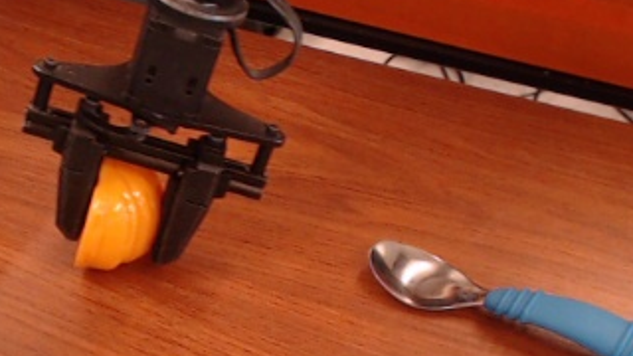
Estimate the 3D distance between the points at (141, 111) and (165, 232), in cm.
6.1
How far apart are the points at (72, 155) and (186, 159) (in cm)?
4.6
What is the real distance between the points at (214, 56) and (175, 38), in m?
0.016
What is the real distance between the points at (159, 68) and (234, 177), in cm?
5.8
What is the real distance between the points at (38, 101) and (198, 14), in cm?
7.8
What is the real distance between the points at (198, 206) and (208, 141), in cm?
2.6
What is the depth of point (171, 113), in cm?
46.5
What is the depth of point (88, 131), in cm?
46.8
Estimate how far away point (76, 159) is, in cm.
47.4
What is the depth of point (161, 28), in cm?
44.5
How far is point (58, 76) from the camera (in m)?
0.462
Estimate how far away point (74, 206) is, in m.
0.487
